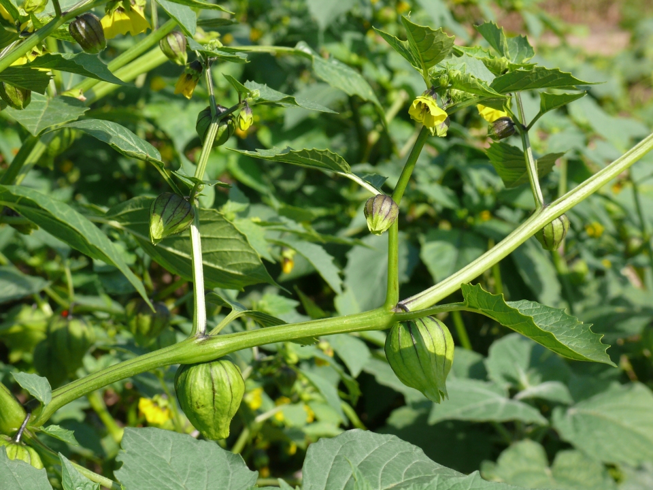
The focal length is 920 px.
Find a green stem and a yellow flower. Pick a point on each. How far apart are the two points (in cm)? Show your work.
Green stem: at (528, 156), depth ≈ 35.9 cm
Yellow flower: at (124, 22), depth ≈ 37.9 cm
Gap across the image ≈ 17.2 cm
Depth gap = 37.9 - 35.9 = 2.0 cm
Straight-line distance = sqrt(gap across the image^2 + depth gap^2) = sqrt(17.2^2 + 2.0^2) = 17.3 cm
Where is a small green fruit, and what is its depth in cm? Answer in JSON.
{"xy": [422, 355], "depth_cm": 31.8}
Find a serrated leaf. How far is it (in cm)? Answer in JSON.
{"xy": [215, 246], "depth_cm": 38.6}
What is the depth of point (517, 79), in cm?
32.1
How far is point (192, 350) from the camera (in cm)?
32.4
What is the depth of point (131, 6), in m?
0.374
